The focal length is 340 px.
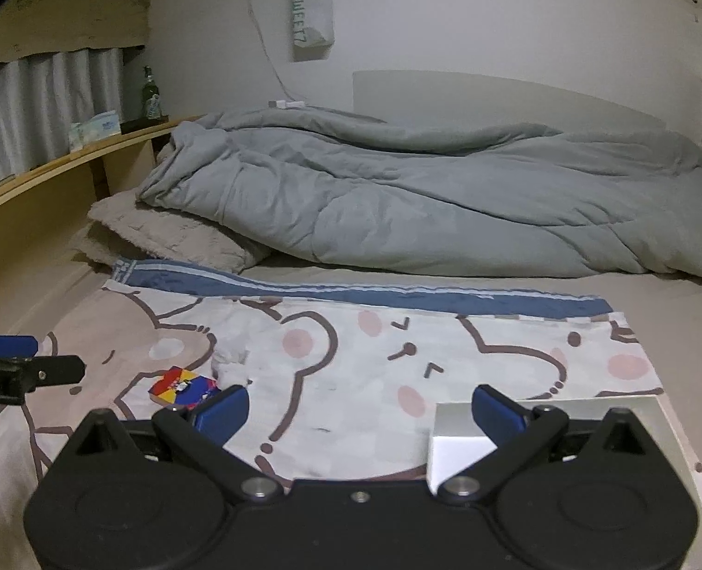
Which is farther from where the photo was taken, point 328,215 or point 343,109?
point 343,109

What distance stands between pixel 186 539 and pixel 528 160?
94.1 centimetres

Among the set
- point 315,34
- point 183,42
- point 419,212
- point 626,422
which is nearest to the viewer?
point 626,422

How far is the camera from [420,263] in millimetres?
635

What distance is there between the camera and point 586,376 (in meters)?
0.37

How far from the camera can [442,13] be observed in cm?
82.8

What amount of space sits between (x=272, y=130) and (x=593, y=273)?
2.722ft

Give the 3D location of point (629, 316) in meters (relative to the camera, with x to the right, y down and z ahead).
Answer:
(0.498, 0.049, 0.467)

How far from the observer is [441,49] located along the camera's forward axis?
89.6cm

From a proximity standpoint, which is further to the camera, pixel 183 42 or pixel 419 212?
pixel 183 42

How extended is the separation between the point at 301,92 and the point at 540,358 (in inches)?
42.88

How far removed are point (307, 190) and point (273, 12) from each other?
2.682 feet

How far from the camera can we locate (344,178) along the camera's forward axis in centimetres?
74.2

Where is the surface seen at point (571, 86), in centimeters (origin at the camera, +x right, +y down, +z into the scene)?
(72.7, -68.1, 83.9)

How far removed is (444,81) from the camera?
0.94m

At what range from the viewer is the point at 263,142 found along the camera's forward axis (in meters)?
0.79

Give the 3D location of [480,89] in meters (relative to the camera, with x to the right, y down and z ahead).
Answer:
(0.405, -0.633, 0.922)

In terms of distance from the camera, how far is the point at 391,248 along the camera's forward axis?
25.09 inches

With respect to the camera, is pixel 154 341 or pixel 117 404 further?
pixel 154 341

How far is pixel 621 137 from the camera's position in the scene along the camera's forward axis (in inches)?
28.15

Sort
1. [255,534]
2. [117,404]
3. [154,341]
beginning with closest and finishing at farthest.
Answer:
[255,534], [117,404], [154,341]

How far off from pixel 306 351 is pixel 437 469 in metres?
0.23

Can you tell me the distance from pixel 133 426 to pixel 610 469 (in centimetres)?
11.7
